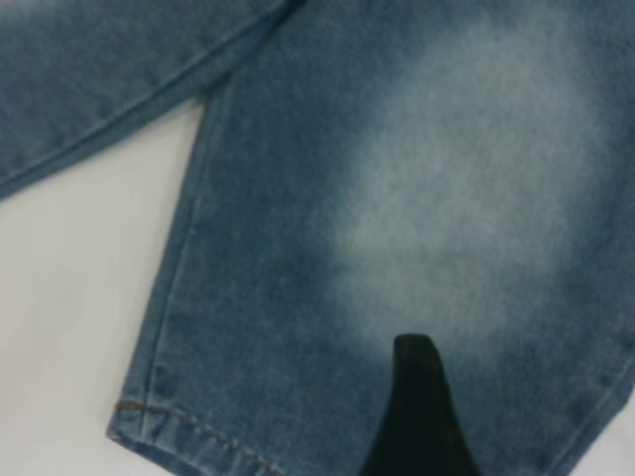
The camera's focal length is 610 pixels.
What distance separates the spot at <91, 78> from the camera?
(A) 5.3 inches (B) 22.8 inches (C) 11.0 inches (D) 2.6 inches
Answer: (C) 11.0 inches
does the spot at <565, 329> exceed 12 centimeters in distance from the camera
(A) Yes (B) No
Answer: (A) Yes
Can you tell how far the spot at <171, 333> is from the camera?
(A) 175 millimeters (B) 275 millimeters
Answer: (B) 275 millimeters
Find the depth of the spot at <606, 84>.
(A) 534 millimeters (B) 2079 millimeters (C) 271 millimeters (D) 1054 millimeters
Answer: (C) 271 millimeters
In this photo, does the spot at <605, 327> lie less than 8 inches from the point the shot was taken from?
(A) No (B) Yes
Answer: (A) No
